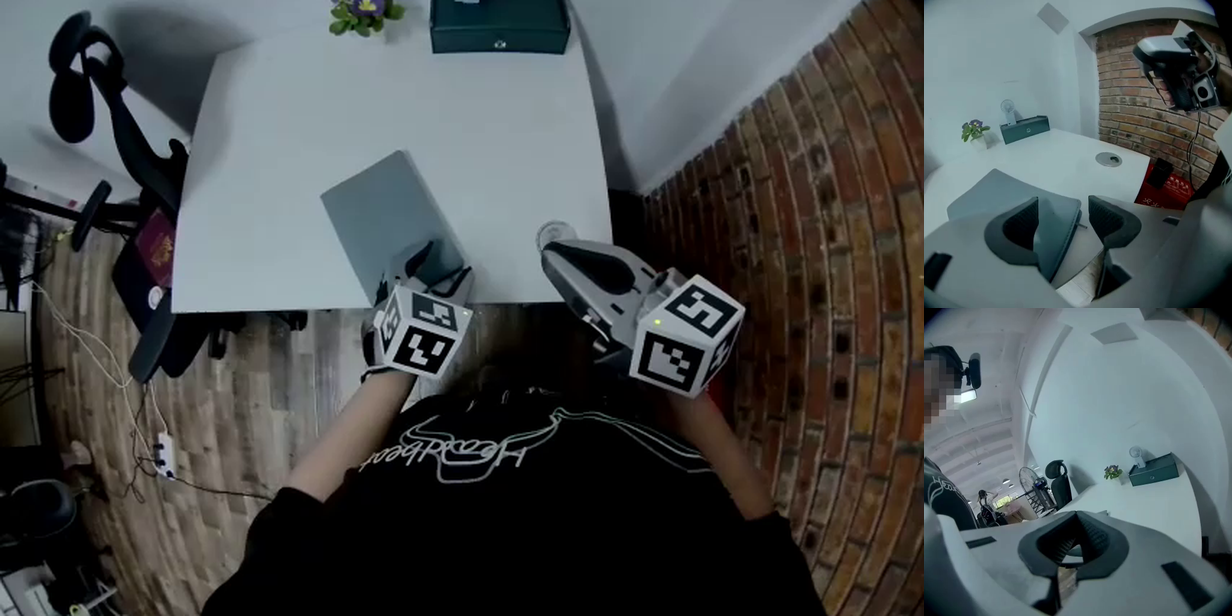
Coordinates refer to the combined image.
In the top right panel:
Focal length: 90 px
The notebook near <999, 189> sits 11.8 cm from the camera.
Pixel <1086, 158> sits 23.1 cm from the camera.
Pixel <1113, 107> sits 58.5 cm from the camera.
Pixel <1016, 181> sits 14.1 cm from the camera.
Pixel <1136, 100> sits 47.2 cm from the camera.
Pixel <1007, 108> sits 32.7 cm from the camera.
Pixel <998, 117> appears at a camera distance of 34.5 cm.
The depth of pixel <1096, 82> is 56.2 cm.
